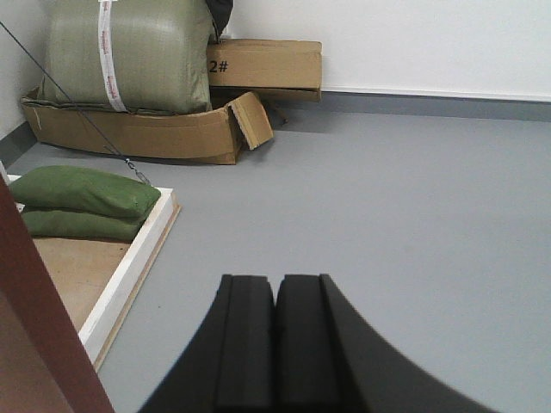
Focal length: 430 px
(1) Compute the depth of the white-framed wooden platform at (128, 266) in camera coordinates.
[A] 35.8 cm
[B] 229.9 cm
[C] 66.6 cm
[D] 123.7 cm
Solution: [D] 123.7 cm
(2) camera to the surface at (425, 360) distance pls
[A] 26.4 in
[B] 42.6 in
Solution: [B] 42.6 in
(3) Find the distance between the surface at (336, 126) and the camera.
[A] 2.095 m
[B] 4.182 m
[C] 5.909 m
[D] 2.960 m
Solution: [A] 2.095 m
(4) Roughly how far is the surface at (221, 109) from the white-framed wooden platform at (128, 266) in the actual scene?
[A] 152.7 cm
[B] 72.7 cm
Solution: [B] 72.7 cm
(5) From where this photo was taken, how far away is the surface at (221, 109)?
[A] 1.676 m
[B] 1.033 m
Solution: [A] 1.676 m
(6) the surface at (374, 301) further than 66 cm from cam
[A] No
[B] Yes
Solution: [B] Yes
